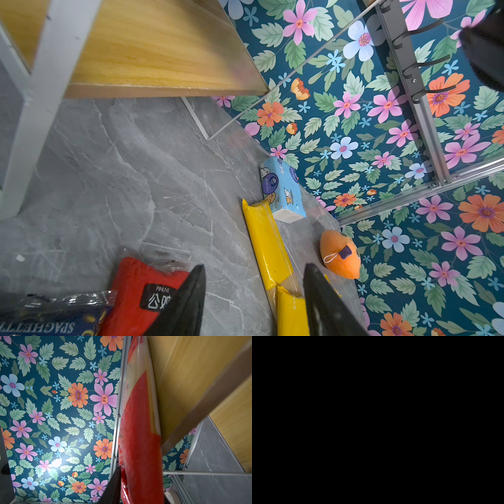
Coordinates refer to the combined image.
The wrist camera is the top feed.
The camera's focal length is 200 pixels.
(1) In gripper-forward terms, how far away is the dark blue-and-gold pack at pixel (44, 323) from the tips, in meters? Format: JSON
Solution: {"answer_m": 0.017}
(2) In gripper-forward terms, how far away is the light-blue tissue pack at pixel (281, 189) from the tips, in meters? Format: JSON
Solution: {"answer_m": 0.315}
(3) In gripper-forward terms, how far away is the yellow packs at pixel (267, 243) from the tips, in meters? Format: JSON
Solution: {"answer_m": 0.206}
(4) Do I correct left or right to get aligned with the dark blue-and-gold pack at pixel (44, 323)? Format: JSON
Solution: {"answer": "left"}
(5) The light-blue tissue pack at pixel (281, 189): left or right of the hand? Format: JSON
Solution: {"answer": "right"}
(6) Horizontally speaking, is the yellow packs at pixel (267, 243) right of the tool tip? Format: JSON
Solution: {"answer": true}
